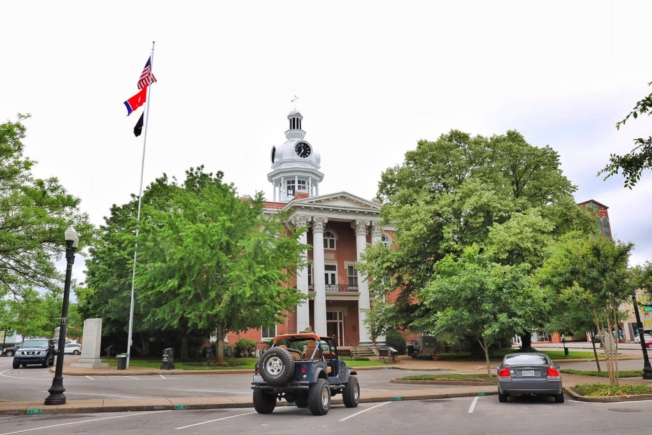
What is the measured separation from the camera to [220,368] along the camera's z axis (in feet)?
86.7

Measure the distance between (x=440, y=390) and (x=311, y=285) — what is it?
26.3 metres

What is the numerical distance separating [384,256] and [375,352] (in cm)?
1020

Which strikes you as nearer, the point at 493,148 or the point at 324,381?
the point at 324,381

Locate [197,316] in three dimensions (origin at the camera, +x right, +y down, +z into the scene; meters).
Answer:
(-7.39, 5.69, 27.14)

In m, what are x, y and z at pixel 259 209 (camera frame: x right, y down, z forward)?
(-4.16, -0.52, 29.61)

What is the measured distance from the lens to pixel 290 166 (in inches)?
2255

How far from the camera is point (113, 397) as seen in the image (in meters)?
14.8

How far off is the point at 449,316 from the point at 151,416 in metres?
12.1

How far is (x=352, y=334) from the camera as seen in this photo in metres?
42.7

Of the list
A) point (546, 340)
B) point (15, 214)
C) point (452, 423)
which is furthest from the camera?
point (546, 340)

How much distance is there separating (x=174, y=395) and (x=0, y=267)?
6.77 meters

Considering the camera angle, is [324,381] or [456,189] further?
[456,189]

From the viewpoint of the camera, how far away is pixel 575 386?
15.4 m

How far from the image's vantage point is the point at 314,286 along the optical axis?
4019 centimetres

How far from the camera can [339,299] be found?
41.3m

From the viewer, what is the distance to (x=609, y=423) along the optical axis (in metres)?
9.16

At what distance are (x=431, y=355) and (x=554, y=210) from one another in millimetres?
14185

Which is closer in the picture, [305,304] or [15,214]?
[15,214]

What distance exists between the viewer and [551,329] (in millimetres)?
22531

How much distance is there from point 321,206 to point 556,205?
18503mm

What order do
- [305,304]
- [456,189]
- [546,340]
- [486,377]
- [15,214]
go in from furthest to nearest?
[546,340]
[305,304]
[456,189]
[486,377]
[15,214]

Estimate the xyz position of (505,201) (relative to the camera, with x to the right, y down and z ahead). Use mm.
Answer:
(11057, -982, 29203)
